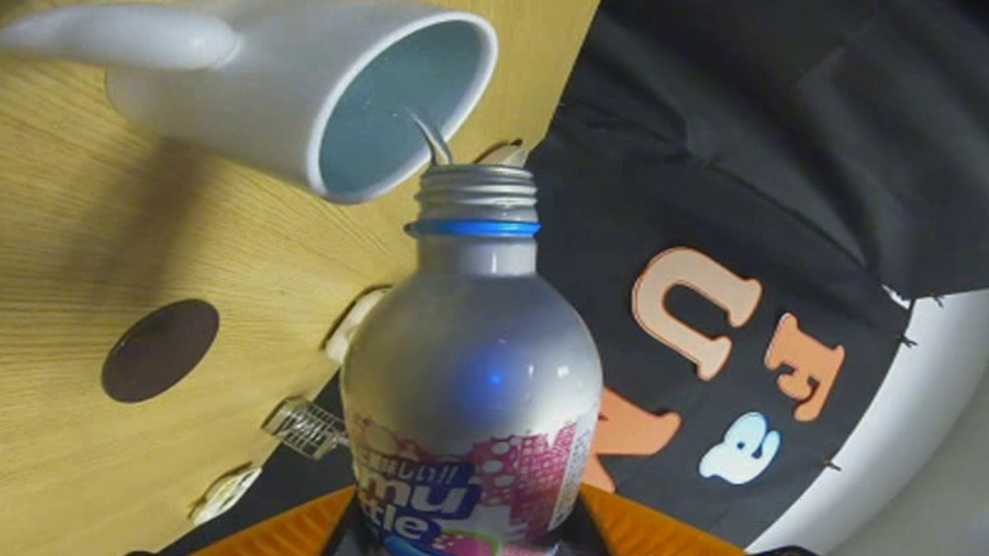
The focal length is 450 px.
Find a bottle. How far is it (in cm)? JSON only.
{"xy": [469, 366], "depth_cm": 9.2}
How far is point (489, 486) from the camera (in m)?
0.097
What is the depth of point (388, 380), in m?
0.097
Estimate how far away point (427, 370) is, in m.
0.093
